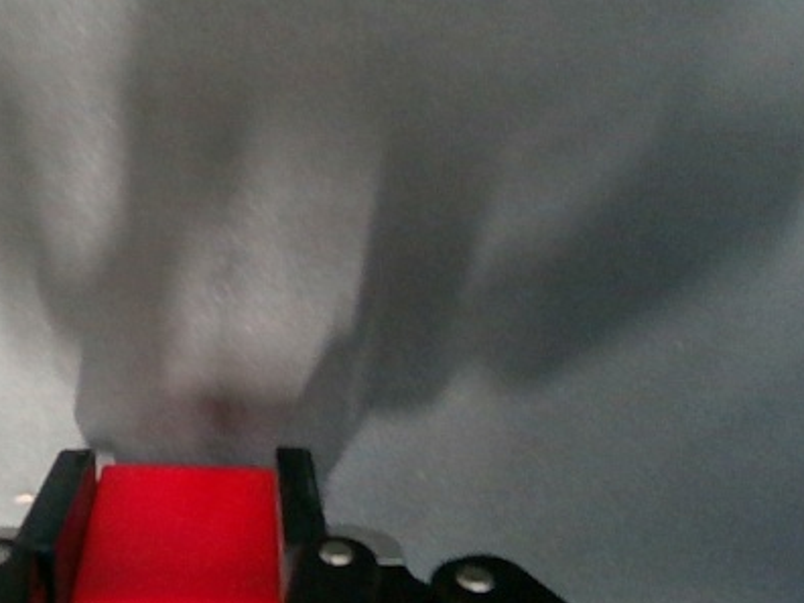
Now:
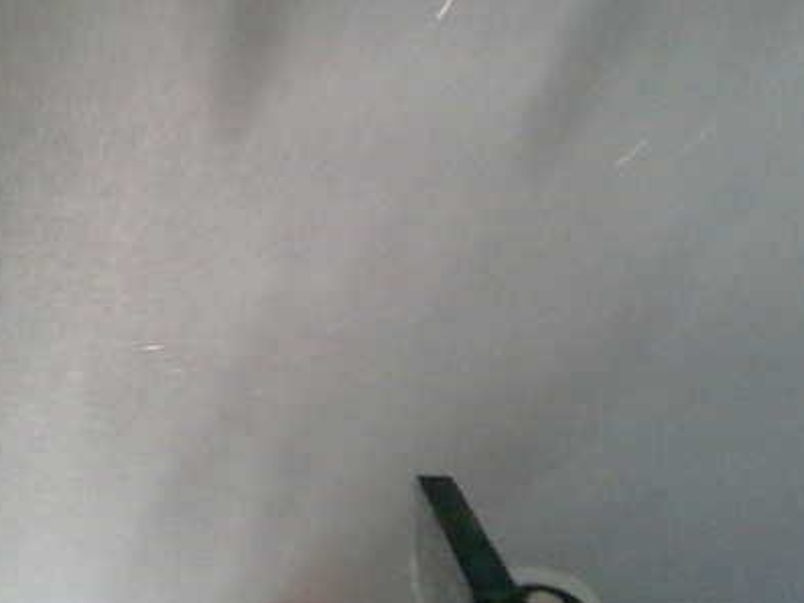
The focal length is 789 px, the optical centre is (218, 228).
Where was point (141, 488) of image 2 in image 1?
out of view
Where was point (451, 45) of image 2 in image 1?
out of view
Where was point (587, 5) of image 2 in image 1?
out of view
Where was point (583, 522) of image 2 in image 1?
[791, 4]
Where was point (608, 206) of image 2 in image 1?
out of view
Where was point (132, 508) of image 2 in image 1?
out of view
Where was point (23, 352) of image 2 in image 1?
out of view
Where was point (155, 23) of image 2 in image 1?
out of view
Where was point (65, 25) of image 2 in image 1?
out of view
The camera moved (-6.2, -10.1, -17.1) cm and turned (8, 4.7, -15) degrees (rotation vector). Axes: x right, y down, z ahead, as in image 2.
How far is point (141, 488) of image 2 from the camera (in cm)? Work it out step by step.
In image 1: out of view, so can't triangulate
Depth ≈ 29.9 cm
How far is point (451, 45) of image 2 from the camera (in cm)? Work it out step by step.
In image 1: out of view, so can't triangulate
Depth ≈ 22.2 cm
